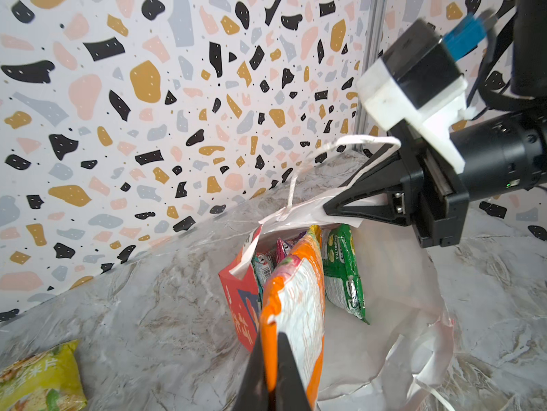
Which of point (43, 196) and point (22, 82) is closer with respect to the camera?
point (22, 82)

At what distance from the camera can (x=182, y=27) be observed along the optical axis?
435 millimetres

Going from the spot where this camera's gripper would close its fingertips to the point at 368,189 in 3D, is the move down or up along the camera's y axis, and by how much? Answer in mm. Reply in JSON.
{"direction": "up", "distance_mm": 66}

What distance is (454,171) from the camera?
0.16m

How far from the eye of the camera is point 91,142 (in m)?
0.42

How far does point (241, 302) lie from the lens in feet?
0.93

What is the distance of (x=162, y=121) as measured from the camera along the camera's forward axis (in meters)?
0.48

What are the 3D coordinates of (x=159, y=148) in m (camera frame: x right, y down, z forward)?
(-0.245, -0.114, 0.501)

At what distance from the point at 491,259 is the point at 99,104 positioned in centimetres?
80.3

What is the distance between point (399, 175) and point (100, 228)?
1.861 feet

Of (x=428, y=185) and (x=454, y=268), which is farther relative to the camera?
(x=454, y=268)

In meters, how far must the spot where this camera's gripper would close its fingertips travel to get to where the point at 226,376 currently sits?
0.34

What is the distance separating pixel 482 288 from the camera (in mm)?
427

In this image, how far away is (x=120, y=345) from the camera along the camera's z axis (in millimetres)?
411

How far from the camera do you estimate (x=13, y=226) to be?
404mm

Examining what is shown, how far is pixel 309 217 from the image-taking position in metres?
0.23

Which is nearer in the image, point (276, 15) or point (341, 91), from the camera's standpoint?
point (276, 15)

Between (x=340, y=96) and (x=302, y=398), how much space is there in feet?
2.70

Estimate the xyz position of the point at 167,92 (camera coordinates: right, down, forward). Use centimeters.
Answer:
(-21.1, -20.9, 46.7)

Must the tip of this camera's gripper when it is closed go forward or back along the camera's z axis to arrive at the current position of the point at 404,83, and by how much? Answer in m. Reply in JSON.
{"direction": "forward", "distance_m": 0.030}

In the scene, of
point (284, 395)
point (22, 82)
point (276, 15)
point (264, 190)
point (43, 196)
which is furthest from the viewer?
point (264, 190)

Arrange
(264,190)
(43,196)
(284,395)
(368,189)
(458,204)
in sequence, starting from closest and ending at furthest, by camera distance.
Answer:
(284,395) → (458,204) → (368,189) → (43,196) → (264,190)

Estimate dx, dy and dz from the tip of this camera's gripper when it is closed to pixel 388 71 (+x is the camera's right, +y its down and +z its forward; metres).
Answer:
(0.063, -0.123, 0.036)

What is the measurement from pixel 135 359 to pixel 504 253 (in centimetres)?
74.8

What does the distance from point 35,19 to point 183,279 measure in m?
0.45

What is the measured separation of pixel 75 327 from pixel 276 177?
1.916 feet

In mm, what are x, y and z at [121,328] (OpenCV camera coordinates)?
(-290, 220, 433)
